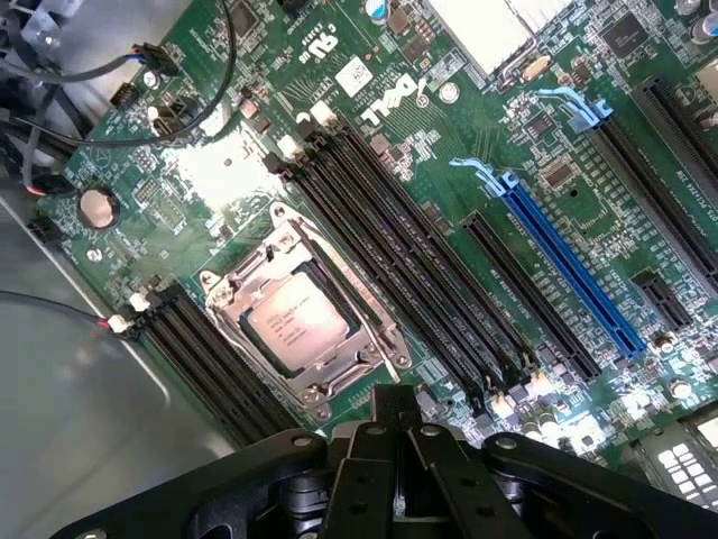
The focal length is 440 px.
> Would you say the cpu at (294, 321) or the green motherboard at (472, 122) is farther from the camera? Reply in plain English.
The cpu lies farther out.
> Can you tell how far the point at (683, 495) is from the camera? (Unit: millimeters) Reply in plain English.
The depth is 172 mm.
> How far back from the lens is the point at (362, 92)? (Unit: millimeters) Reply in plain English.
It's about 192 mm away.
